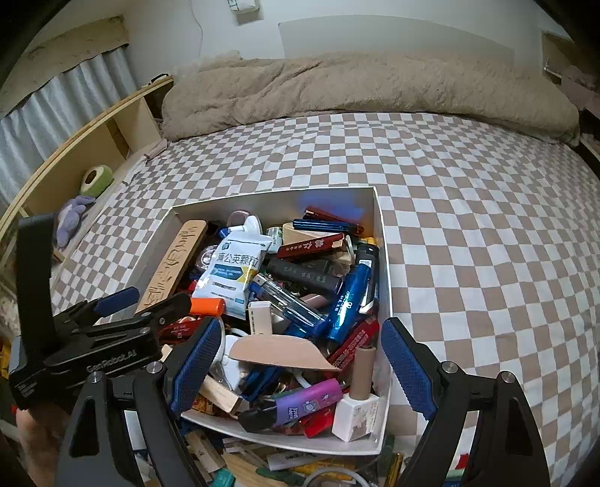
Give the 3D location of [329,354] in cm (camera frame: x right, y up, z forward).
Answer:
(2.3, -8.4, 18.9)

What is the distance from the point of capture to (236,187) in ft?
1.629

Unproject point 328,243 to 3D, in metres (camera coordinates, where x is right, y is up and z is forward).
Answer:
(0.026, 0.015, 0.232)

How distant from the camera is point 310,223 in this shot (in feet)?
0.891

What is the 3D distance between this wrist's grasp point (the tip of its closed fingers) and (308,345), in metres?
0.046

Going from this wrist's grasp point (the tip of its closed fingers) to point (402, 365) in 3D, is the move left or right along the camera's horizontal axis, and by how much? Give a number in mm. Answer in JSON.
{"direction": "right", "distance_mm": 41}

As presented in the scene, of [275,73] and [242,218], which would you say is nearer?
[242,218]

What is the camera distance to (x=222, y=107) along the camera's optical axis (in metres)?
0.705

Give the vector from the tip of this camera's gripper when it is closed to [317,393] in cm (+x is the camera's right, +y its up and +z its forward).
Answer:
(1.0, -6.4, 2.0)

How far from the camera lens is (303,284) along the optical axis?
0.725 feet

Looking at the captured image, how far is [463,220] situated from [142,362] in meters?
0.455

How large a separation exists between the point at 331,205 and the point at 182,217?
0.232 m

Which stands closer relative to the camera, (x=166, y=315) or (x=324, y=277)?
(x=166, y=315)

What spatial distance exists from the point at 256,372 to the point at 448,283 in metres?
0.265

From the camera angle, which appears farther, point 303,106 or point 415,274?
point 303,106

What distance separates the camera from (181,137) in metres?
0.780

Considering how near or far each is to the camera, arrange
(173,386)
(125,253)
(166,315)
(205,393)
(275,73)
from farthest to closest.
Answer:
1. (275,73)
2. (125,253)
3. (205,393)
4. (166,315)
5. (173,386)

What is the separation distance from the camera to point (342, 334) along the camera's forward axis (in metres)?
0.191

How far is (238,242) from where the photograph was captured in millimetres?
254

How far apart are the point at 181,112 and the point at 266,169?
0.600 m

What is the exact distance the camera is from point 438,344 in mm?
228

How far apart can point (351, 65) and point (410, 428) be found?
3.263 ft

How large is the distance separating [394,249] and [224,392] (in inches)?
11.37

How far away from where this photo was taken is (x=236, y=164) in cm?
57.2

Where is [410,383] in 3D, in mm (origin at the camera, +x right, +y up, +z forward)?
(42, -49, 74)

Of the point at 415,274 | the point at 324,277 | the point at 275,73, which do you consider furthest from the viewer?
the point at 275,73

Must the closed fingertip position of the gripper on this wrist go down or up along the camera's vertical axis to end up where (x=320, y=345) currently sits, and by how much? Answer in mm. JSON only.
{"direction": "down", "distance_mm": 40}
